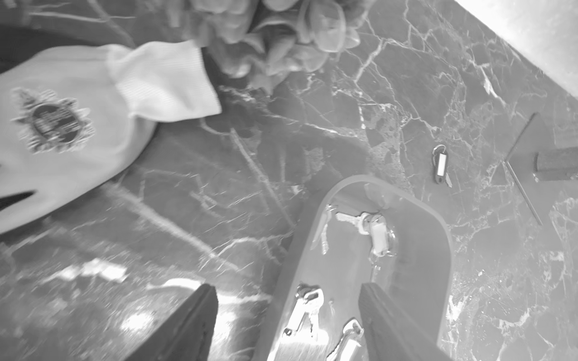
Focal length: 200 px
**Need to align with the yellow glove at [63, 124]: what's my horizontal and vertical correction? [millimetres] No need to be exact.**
Left by 169 millimeters, up by 54 millimeters

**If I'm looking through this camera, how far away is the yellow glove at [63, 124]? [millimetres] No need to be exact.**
152 millimeters

